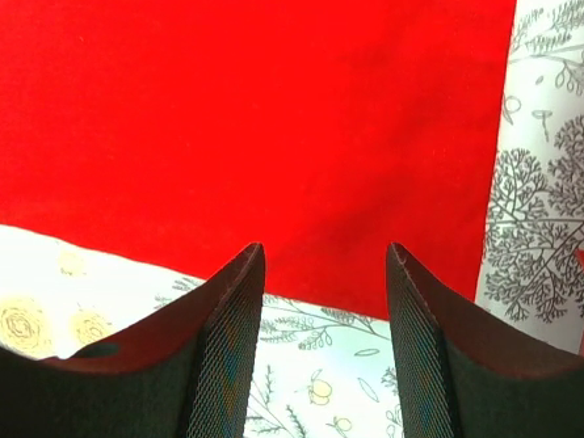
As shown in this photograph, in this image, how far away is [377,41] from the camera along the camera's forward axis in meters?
0.184

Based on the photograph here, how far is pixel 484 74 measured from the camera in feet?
0.581

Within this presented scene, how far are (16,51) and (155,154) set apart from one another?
0.254ft

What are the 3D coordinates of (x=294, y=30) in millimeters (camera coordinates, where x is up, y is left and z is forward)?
(71, -1, 192)

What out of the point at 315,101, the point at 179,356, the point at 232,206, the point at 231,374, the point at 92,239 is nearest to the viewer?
the point at 179,356

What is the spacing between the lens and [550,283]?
0.193m

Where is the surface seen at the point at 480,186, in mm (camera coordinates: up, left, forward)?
(12, -71, 190)

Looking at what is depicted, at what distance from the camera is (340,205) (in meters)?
0.209

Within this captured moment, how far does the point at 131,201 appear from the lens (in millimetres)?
237

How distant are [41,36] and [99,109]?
0.130 ft

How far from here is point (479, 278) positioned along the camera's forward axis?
0.200 meters

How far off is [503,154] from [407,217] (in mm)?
43

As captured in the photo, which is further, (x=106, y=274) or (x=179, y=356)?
(x=106, y=274)

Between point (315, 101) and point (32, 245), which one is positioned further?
point (32, 245)

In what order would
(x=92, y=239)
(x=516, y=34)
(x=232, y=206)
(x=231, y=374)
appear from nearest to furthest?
(x=231, y=374) < (x=516, y=34) < (x=232, y=206) < (x=92, y=239)

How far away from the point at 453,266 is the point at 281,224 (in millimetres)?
72

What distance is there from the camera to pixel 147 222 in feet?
0.782

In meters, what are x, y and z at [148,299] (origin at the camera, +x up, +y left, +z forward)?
(-0.038, 0.067, 0.252)

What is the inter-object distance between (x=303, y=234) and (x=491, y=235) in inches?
2.97

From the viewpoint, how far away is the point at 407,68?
0.605 feet

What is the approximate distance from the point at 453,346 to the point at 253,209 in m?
0.152

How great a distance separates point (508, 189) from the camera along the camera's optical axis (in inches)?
7.35

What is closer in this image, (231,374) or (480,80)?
(231,374)
